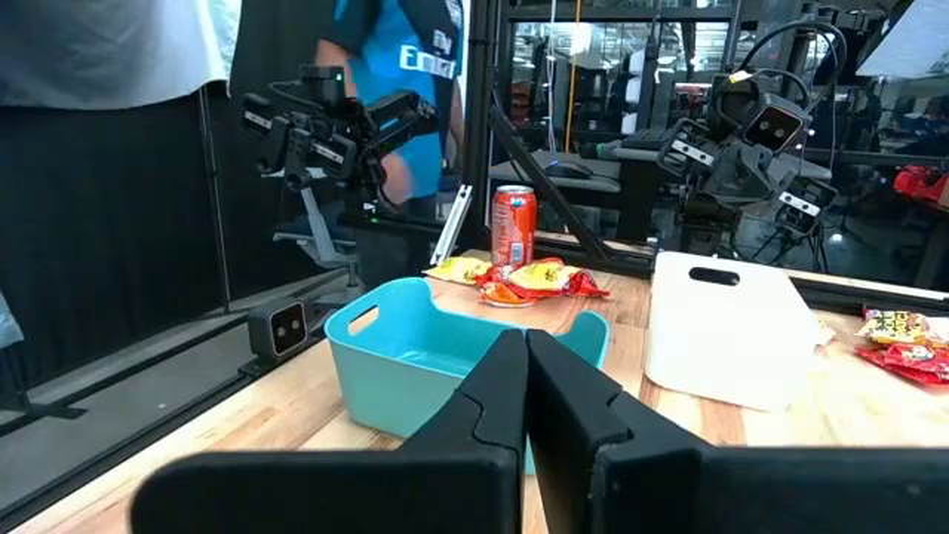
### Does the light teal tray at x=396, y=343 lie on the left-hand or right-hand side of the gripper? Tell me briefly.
The light teal tray? left.

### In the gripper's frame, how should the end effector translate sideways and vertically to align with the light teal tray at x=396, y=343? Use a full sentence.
It's 9.4 cm left and 17.3 cm down in the gripper's frame.

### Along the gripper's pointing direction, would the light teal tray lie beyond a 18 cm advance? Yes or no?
Yes

